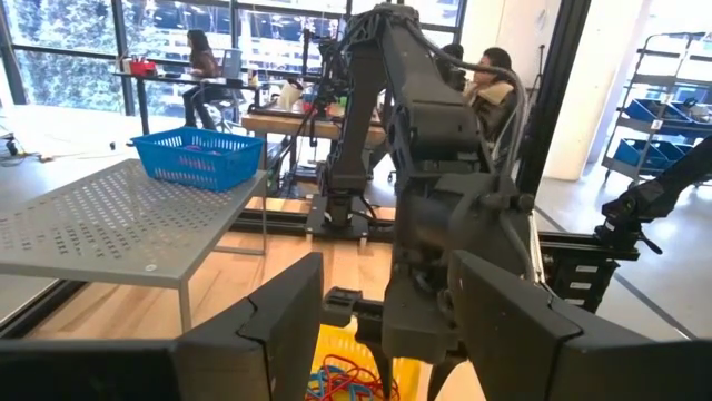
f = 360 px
Q: would 27 cm of forward travel leave the gripper short of the blue bin seen at (191, 156)
Answer yes or no.
A: Yes.
Q: How far is the yellow bin seen at (337, 343) from my fingertips (cm)? No need to be exact.
A: 37 cm.
Q: How big is the sideways gap from the hand to the blue bin seen at (191, 156), and which way (cm)? No need to be exact.
A: Left: 23 cm.
